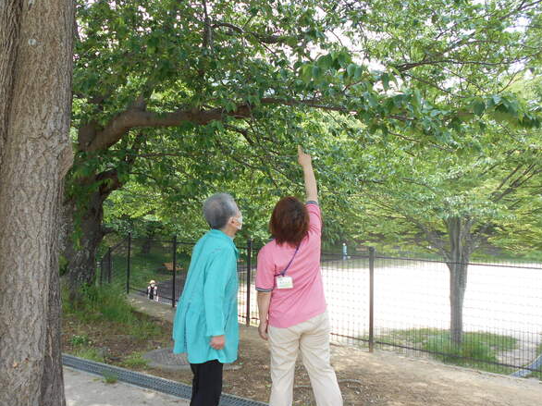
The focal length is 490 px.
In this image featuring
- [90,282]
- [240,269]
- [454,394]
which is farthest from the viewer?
[240,269]

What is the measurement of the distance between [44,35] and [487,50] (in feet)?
18.7

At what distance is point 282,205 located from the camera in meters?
3.35

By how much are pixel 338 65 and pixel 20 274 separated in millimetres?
2317

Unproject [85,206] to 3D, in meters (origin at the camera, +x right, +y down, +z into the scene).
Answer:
(-3.12, 0.06, 8.17)

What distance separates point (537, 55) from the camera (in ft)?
21.6

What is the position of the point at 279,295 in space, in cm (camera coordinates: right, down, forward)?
(6, 63, 334)

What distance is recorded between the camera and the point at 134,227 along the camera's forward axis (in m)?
17.3

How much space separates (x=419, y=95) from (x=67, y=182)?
19.7ft

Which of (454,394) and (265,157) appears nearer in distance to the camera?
(454,394)

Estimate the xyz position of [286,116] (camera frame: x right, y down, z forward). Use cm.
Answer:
(19, -109, 619)

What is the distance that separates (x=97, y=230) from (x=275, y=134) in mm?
4391

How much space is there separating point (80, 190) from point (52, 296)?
4.88 metres

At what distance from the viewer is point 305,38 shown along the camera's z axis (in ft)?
17.6

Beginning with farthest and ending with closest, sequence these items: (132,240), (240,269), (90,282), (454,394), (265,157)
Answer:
1. (132,240)
2. (240,269)
3. (90,282)
4. (265,157)
5. (454,394)

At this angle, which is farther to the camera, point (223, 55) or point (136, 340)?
point (136, 340)

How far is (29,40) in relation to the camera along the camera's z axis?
2864 millimetres

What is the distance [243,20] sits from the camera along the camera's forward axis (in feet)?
27.6

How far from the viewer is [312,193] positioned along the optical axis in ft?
12.0

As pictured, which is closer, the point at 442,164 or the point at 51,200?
the point at 51,200

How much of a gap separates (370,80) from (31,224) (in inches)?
94.7

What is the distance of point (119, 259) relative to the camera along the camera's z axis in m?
15.4

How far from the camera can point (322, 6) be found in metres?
6.77
